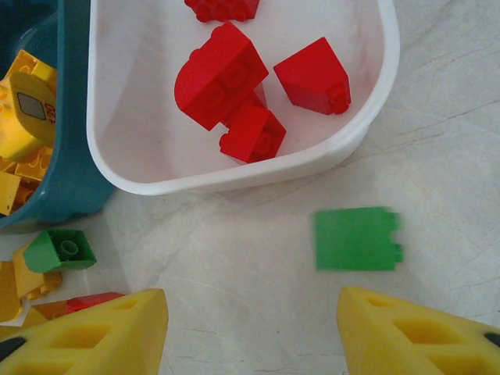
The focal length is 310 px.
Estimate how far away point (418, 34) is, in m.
0.178
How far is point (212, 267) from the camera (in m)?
0.200
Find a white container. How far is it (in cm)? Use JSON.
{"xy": [328, 150], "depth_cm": 11.9}
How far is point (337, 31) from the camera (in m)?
0.194
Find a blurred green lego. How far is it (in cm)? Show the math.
Location: (357, 240)
Edges: (314, 242), (394, 237)
Size in the image = √((394 − 314)² + (242 − 237)²) = 80 px
True size ≈ 4.2 cm
Depth = focal length × true size ÷ size in the image = 310 × 4.2 ÷ 80 = 16.3 cm
